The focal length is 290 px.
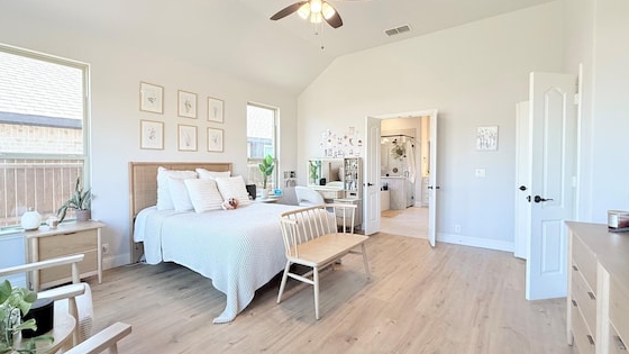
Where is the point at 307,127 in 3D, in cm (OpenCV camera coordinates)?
(-17, -107, 621)

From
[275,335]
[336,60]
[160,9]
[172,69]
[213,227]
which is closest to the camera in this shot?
[275,335]

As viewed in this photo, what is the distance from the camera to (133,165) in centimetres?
351

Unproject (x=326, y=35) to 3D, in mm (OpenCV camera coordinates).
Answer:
(182, -2335, 4737)

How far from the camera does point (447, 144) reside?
4.75m

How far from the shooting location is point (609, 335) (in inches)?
52.7

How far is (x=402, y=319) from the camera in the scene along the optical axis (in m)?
2.43

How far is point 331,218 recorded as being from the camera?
3.46 m

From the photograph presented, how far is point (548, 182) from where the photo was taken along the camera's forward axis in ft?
9.24

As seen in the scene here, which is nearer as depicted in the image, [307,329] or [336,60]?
[307,329]

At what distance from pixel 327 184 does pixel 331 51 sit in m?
2.53

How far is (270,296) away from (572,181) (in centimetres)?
301

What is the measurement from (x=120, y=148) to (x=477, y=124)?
4.96 m

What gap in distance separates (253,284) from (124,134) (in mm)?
2528

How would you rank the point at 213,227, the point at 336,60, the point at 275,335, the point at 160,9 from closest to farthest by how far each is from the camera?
the point at 275,335 < the point at 213,227 < the point at 160,9 < the point at 336,60

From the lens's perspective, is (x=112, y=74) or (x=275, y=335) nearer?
(x=275, y=335)

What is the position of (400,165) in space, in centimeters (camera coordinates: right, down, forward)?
(248, -34, 861)

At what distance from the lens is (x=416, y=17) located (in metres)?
4.15

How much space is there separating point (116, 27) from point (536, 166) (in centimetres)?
459

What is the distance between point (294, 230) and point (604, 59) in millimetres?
2767

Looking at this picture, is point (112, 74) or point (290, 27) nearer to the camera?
point (112, 74)

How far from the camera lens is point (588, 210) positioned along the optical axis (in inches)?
96.6

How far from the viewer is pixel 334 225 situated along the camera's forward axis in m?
3.45
